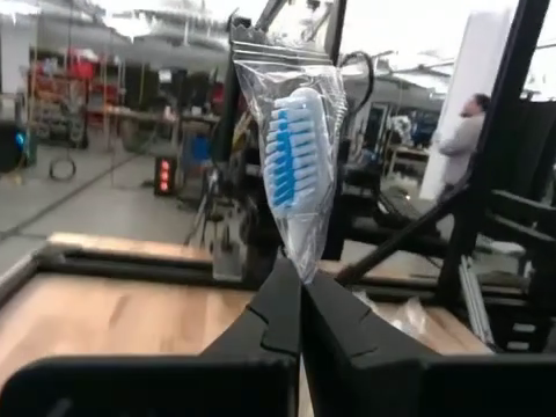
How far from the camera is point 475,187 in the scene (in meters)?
0.64

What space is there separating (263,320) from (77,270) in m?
0.70

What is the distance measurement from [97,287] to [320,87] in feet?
2.11

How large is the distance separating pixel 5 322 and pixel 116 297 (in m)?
0.16

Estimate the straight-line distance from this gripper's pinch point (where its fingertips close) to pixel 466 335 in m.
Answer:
0.65

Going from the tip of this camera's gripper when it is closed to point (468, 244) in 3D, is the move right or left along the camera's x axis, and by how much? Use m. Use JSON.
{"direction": "right", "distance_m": 0.340}

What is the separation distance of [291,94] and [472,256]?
702mm

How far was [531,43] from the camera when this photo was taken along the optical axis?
1.731 ft

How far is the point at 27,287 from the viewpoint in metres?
0.61

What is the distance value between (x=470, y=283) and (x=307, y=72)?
0.69 meters

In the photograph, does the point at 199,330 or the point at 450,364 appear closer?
the point at 450,364

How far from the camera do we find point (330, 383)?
0.235ft

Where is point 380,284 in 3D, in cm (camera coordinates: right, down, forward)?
(20.2, 15.1, 75.0)

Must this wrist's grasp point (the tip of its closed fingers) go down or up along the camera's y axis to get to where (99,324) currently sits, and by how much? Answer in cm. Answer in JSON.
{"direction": "down", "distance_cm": 15.3}

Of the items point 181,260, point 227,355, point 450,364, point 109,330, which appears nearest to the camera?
point 450,364

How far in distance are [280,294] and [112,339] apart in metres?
0.52

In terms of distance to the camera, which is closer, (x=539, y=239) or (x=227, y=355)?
(x=227, y=355)

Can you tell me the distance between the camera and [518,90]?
0.56 m

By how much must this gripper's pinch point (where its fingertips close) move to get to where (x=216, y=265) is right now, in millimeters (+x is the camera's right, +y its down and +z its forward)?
(-126, 91, 611)

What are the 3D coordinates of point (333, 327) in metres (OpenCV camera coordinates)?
(0.010, 0.022, 0.069)

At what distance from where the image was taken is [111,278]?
2.201ft

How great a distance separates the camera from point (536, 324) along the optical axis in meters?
0.78

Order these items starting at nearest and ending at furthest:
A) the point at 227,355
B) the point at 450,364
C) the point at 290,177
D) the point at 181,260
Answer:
the point at 450,364, the point at 227,355, the point at 290,177, the point at 181,260

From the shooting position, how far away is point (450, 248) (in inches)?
27.64

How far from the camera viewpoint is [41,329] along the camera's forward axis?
51.1cm

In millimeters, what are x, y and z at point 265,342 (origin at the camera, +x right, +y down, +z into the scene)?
(-2, 22, 62)

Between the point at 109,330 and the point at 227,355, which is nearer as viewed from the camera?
the point at 227,355
